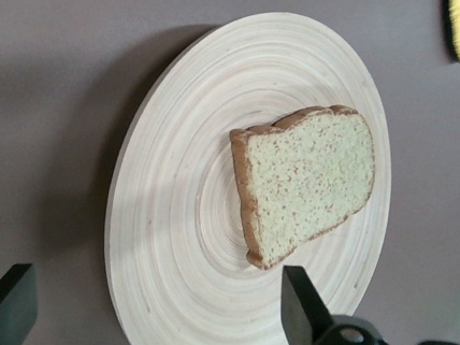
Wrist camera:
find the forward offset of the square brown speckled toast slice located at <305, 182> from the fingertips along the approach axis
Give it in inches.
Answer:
7.3 in
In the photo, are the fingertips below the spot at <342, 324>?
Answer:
no
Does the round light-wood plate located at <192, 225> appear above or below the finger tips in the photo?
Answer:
above
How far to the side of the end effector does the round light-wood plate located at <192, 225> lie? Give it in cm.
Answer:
right by 1.6 cm
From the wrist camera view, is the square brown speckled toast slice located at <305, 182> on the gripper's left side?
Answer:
no
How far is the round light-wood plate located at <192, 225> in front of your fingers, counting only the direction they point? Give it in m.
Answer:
0.143 m
